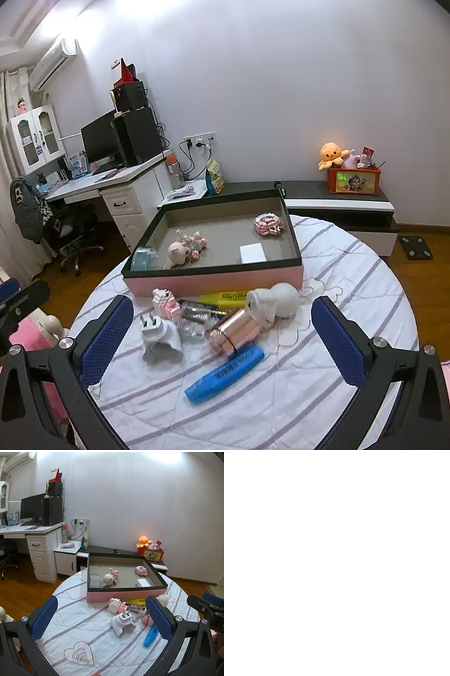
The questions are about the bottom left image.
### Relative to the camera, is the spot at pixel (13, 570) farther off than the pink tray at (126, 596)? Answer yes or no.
yes

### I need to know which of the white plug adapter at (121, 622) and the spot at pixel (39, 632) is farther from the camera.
The white plug adapter at (121, 622) sits farther back.

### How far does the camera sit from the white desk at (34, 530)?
Its depth is about 88.4 centimetres.

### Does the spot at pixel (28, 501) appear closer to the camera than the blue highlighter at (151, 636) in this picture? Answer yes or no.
no

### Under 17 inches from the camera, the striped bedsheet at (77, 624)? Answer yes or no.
yes

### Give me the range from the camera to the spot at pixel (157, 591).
I'd estimate 33.7 centimetres.

